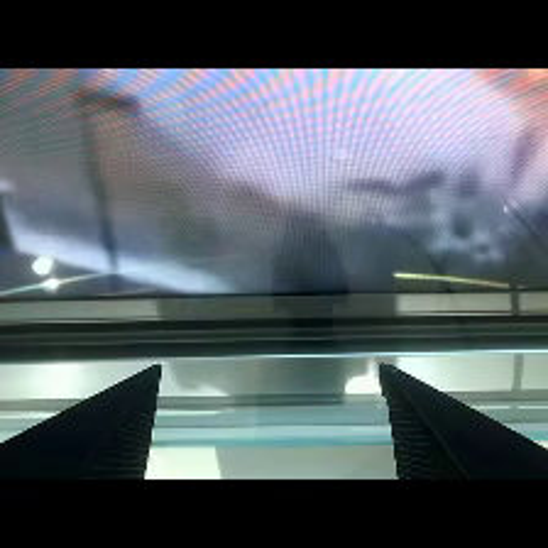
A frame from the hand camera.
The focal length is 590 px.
Does the spot at pixel (500, 355) fall at a range of less than 21 cm from the camera? Answer in JSON. Answer: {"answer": false}
I'd like the distance from the camera to the spot at pixel (397, 223). Report lengths in centimeters. Answer in JSON. Answer: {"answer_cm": 24.6}
Is the spot at pixel (216, 214) more distant from the camera than 15 cm? Answer in JSON. Answer: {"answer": true}
